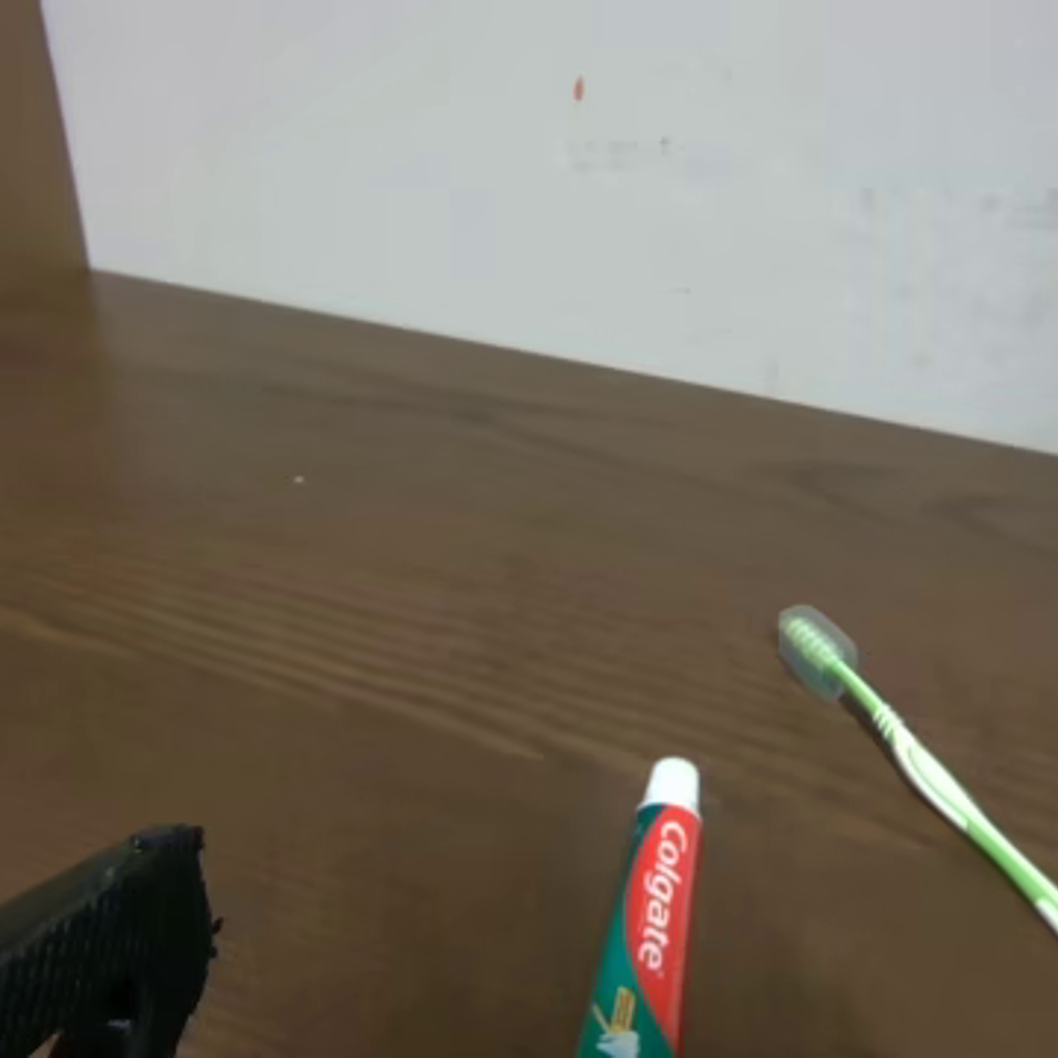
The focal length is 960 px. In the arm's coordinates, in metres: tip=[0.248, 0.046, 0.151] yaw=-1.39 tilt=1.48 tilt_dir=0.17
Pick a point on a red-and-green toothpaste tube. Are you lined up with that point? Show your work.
Red-and-green toothpaste tube: pixel (653, 994)
Where the gripper would land if lowered vertically: below the image
Error right in the image ≈ 0.023 m
Error up in the image ≈ 0.081 m
Image right, in the arm's axes = (cos(yaw), sin(yaw)) = (cos(-1.39), sin(-1.39)) = (0.180, -0.984)
Image up, in the arm's axes = (-sin(yaw), cos(yaw)) = (0.984, 0.180)
Move = error right · image right + error up · image up = 0.023 · (0.180, -0.984) + 0.081 · (0.984, 0.180) = (0.084, -0.008) m
Target = tip + move = (0.248, 0.046) + (0.084, -0.008) = (0.332, 0.038) m
Distance to move = √(0.084² + (-0.008)²) = 0.084 m
Lined up (within 0.02 m)? 0.084 ≥ 0.02, so no
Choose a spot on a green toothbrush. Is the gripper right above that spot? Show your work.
Green toothbrush: pixel (818, 648)
Where the gripper would land if lowered vertically: below the image
Error right in the image ≈ 0.086 m
Error up in the image ≈ 0.227 m
Image right, in the arm's axes = (cos(yaw), sin(yaw)) = (cos(-1.39), sin(-1.39)) = (0.180, -0.984)
Image up, in the arm's axes = (-sin(yaw), cos(yaw)) = (0.984, 0.180)
Move = error right · image right + error up · image up = 0.086 · (0.180, -0.984) + 0.227 · (0.984, 0.180) = (0.239, -0.044) m
Target = tip + move = (0.248, 0.046) + (0.239, -0.044) = (0.487, 0.002) m
Distance to move = √(0.239² + (-0.044)²) = 0.243 m
Lined up (within 0.02 m)? 0.243 ≥ 0.02, so no
